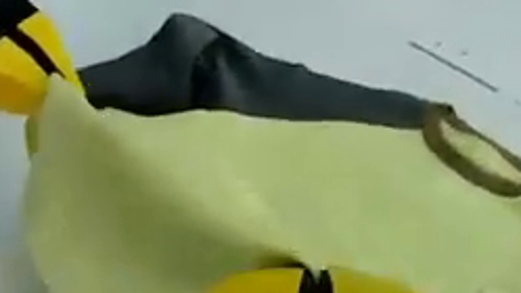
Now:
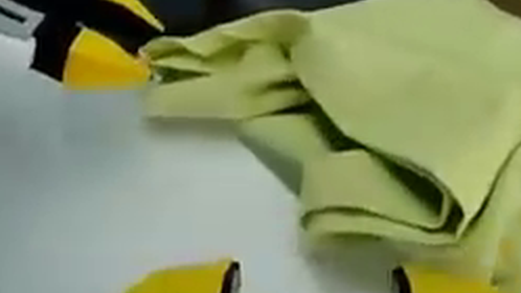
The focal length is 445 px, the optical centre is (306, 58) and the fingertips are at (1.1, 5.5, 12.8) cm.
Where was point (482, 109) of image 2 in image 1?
[393, 242]
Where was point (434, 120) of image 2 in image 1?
[347, 242]
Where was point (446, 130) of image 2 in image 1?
[356, 252]
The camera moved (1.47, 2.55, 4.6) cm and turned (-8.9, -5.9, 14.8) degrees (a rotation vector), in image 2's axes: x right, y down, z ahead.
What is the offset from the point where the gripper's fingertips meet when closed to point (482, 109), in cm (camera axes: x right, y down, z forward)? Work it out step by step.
Same point in image 1: (393, 242)
Lens distortion: too large to triangulate
Estimated depth ~ 17.6 cm
Right of the camera ~ 7.4 cm
Down from the camera ~ 2.2 cm
Offset = (right, down, depth) - fingertips = (7.4, 2.2, 17.6) - (1.1, 5.5, 12.8) = (6.3, -3.3, 4.8) cm
Between the fingers? no
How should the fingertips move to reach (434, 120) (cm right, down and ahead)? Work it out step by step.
Same point in image 1: (347, 242)
Lens distortion: too large to triangulate
Estimated depth ~ 17.7 cm
Right of the camera ~ 5.3 cm
Down from the camera ~ 2.6 cm
Offset = (right, down, depth) - fingertips = (5.3, 2.6, 17.7) - (1.1, 5.5, 12.8) = (4.2, -2.9, 4.9) cm
Between the fingers? no
